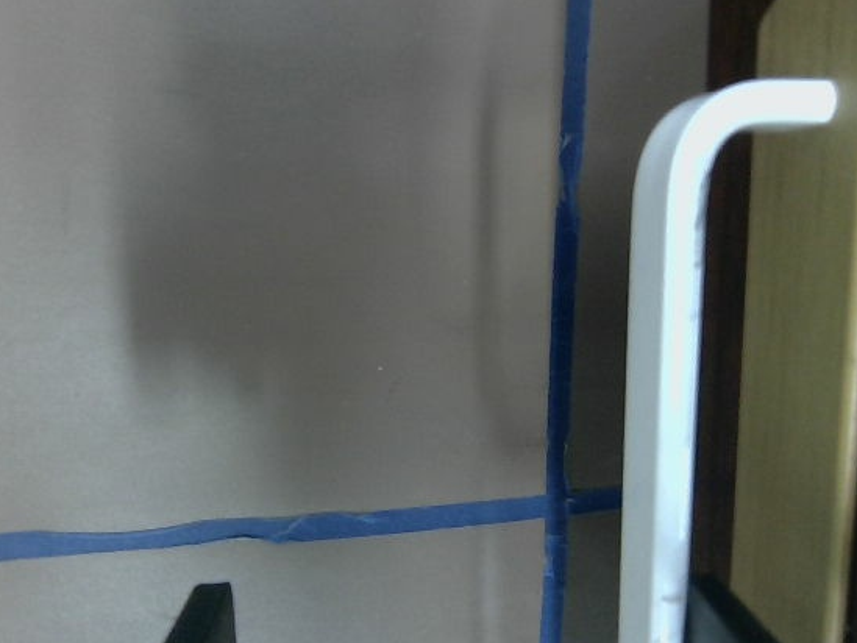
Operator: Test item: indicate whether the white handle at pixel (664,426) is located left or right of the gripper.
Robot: right
